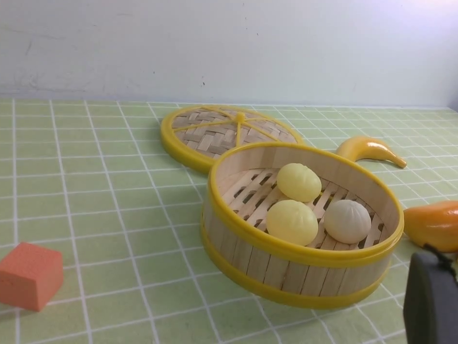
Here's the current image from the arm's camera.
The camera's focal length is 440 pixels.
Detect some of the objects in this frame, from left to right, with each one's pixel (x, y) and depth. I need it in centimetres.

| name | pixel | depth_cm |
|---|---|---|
| woven steamer lid | [195, 136] | 61.8 |
| bamboo steamer basket | [326, 273] | 40.0 |
| yellow banana | [356, 148] | 70.6 |

